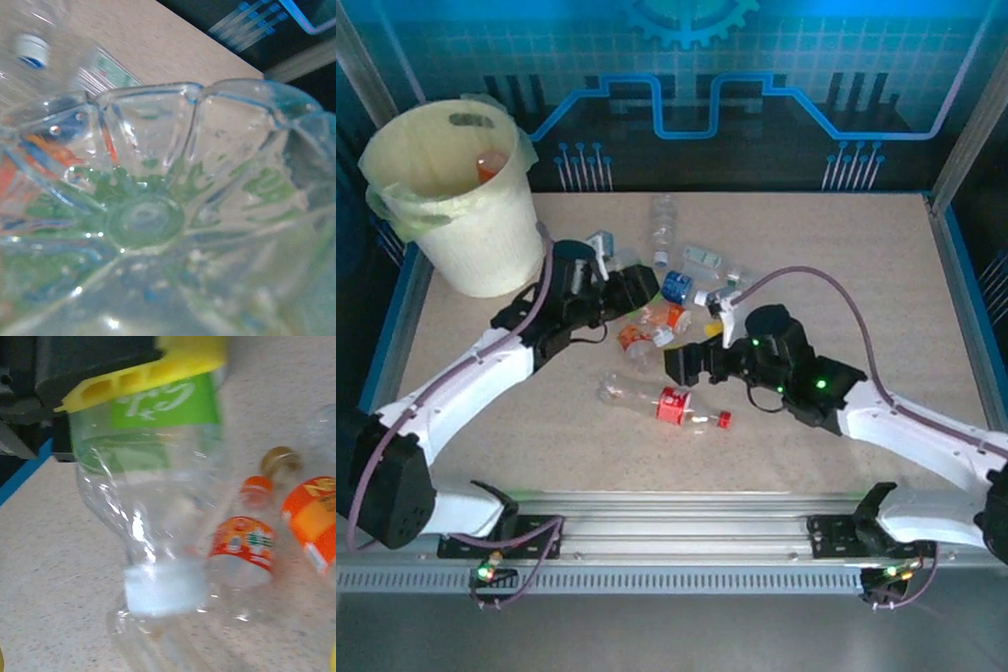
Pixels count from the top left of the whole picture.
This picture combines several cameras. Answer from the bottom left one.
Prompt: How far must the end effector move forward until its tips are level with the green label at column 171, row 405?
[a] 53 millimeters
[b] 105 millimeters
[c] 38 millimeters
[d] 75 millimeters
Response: [a] 53 millimeters

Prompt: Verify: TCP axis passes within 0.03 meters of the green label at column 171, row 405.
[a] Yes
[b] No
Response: [b] No

